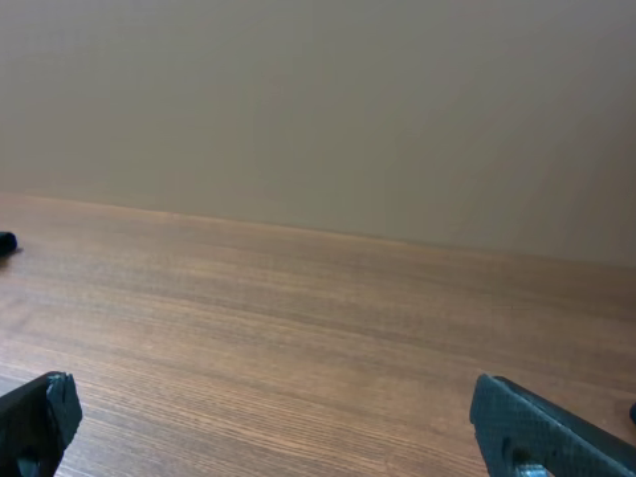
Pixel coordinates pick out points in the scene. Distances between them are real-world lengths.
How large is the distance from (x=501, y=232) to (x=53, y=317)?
54.7cm

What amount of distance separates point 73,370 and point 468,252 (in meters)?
0.49

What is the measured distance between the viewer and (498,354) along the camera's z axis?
409 mm

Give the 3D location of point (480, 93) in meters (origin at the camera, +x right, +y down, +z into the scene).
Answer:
(0.188, -0.170, 0.521)

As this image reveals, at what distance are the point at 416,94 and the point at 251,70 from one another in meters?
0.21

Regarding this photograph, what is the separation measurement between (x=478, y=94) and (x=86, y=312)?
1.651ft

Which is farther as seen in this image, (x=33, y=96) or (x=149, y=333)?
(x=33, y=96)

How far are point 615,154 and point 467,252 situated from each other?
0.644ft

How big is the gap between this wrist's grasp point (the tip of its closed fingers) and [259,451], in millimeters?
234

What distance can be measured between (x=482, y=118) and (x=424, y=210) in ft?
0.44

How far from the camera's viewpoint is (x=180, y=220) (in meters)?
0.65

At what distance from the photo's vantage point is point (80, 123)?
644 mm

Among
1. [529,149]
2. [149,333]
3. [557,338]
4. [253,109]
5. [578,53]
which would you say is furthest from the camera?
[253,109]

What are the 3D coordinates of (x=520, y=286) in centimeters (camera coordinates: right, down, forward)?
(23.2, 5.6, 52.1)

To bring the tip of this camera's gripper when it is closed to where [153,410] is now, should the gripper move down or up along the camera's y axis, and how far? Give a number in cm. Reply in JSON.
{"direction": "down", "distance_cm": 9.8}

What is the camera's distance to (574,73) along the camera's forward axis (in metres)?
0.49

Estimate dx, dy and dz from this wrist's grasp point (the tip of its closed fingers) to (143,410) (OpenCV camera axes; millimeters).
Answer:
(-125, 98, 225)

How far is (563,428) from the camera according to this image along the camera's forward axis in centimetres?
7.3

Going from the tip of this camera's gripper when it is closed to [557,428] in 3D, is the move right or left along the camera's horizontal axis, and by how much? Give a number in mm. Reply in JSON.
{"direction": "right", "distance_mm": 48}

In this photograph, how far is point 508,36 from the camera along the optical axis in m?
0.49

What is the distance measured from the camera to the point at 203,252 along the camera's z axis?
56.2 centimetres

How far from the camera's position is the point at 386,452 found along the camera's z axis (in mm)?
305

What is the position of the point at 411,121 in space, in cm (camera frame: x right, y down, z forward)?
(11.5, -14.7, 55.0)

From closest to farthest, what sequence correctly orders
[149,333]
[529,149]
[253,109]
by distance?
[149,333], [529,149], [253,109]

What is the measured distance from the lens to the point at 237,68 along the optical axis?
1.840ft

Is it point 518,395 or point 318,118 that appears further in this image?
point 318,118

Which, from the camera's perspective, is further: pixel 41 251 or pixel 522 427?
pixel 41 251
